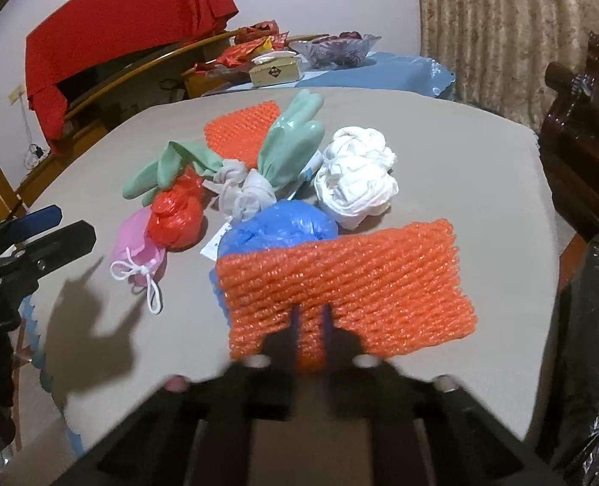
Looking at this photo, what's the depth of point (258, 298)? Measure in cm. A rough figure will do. 12 centimetres
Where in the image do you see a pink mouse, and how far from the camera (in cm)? There isn't a pink mouse in this view.
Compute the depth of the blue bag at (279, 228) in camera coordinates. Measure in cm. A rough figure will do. 15 centimetres
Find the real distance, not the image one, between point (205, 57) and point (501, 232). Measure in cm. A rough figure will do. 145 centimetres
